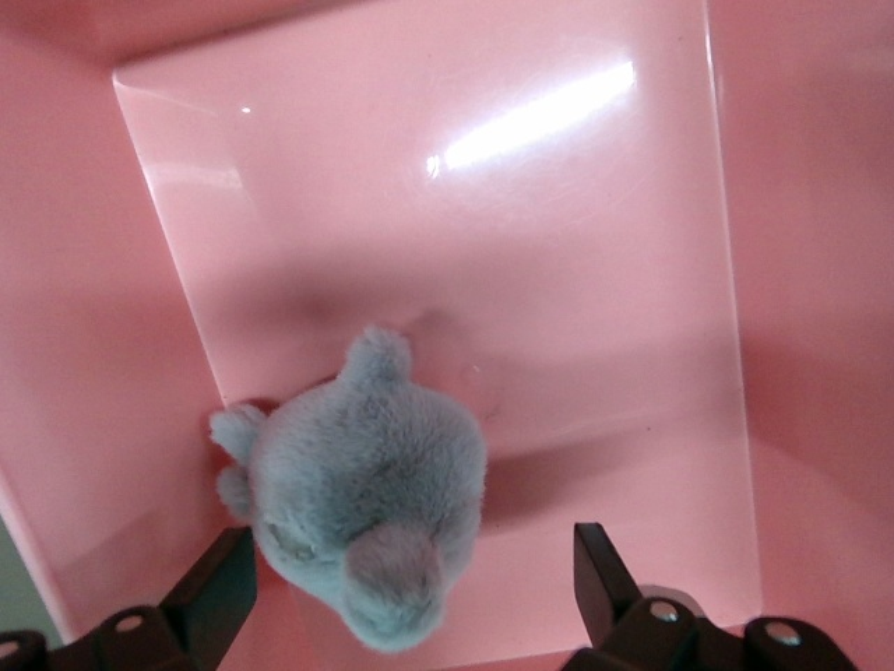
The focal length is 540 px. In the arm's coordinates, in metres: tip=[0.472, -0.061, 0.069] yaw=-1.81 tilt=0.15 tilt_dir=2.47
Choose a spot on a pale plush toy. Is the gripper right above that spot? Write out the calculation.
Pale plush toy: pixel (355, 482)
Going straight down, the gripper lands at: (414, 534)
Gap right in the image ≈ -0.020 m
Gap up in the image ≈ 0.011 m
Image right, in the arm's axes = (cos(yaw), sin(yaw)) = (cos(-1.81), sin(-1.81)) = (-0.237, -0.972)
Image up, in the arm's axes = (-sin(yaw), cos(yaw)) = (0.972, -0.237)
Move = gap right × image right + gap up × image up = -0.020 × (-0.237, -0.972) + 0.011 × (0.972, -0.237) = (0.015, 0.017) m
Goal = tip + move = (0.472, -0.061) + (0.015, 0.017) = (0.487, -0.044) m
Length of the move = √(0.015² + 0.017²) = 0.023 m
Lined up (within 0.02 m)? 0.023 ≥ 0.02, so no
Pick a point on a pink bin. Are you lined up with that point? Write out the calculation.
Pink bin: pixel (616, 208)
Going straight down, the gripper lands at: (414, 534)
Gap right in the image ≈ 0.072 m
Gap up in the image ≈ 0.094 m
Image right, in the arm's axes = (cos(yaw), sin(yaw)) = (cos(-1.81), sin(-1.81)) = (-0.237, -0.972)
Image up, in the arm's axes = (-sin(yaw), cos(yaw)) = (0.972, -0.237)
Move = gap right × image right + gap up × image up = 0.072 × (-0.237, -0.972) + 0.094 × (0.972, -0.237) = (0.074, -0.092) m
Goal = tip + move = (0.472, -0.061) + (0.074, -0.092) = (0.546, -0.153) m
Length of the move = √(0.074² + (-0.092)²) = 0.118 m
Lined up (within 0.02 m)? 0.118 ≥ 0.02, so no
